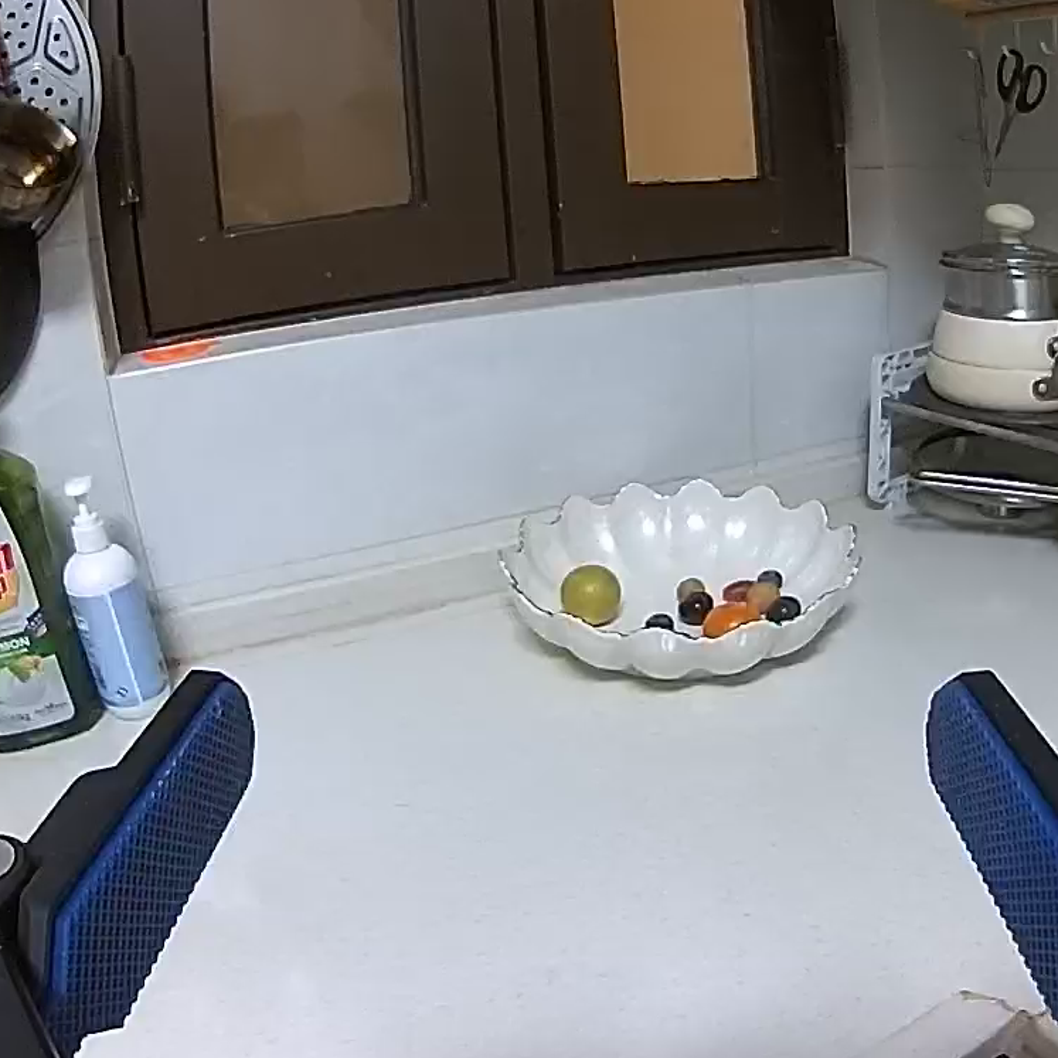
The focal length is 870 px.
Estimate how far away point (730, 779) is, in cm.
50.6
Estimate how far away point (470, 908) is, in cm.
41.3
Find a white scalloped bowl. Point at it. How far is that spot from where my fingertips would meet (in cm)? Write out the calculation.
Where the fingertips would meet: at (589, 662), depth ≈ 13.1 cm
White scalloped bowl: at (713, 537), depth ≈ 79.2 cm
Forward = object depth - fingertip depth = 79.2 - 13.1 = 66.1 cm
Right of the fingertips ≈ 11.2 cm
Down from the fingertips ≈ 5.9 cm
Straight-line distance = √(forward² + right² + down²) = √(66.1² + 11.2² + 5.9²) = 67.3 cm
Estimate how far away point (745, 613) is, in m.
0.63
